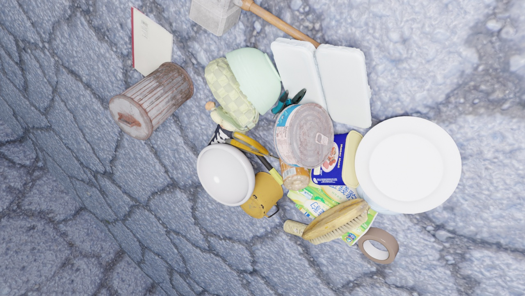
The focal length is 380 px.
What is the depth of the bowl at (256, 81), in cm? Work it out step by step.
Endpoints: (234, 50), (265, 112)
Physical size ≈ 14.9 cm
Apparent size = √((265 - 234)² + (112 - 50)²) = 69 px
Distance from the camera = focal length × physical size / apparent size = 380 × 14.9 / 69 = 82.1 cm
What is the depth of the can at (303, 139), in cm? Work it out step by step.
Endpoints: (307, 103), (307, 168)
Physical size ≈ 13.2 cm
Apparent size = 168 - 103 = 65 px
Distance from the camera = focal length × physical size / apparent size = 380 × 13.2 / 65 = 77.2 cm
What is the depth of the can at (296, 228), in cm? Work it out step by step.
Endpoints: (283, 224), (303, 230)
Physical size ≈ 6.2 cm
Apparent size = √((303 - 283)² + (230 - 224)²) = 21 px
Distance from the camera = focal length × physical size / apparent size = 380 × 6.2 / 21 = 112.2 cm
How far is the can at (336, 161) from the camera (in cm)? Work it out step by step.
Endpoints: (352, 130), (352, 187)
Physical size ≈ 12.2 cm
Apparent size = 187 - 130 = 57 px
Distance from the camera = focal length × physical size / apparent size = 380 × 12.2 / 57 = 81.3 cm
